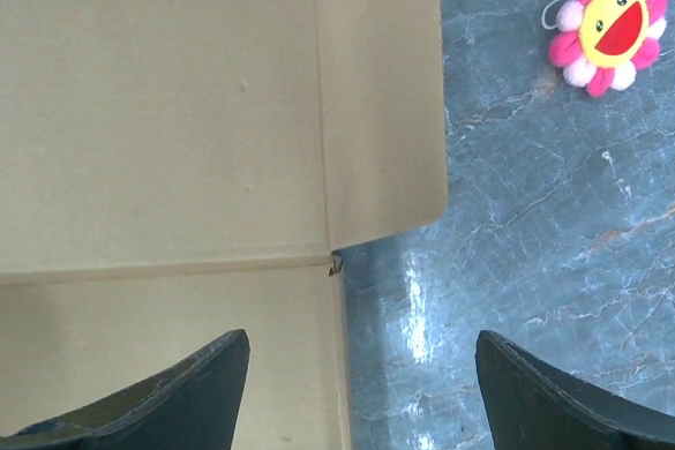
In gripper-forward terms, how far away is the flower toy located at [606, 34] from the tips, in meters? Around 0.175 m
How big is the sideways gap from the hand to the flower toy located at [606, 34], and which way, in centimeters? Right by 13.3 cm
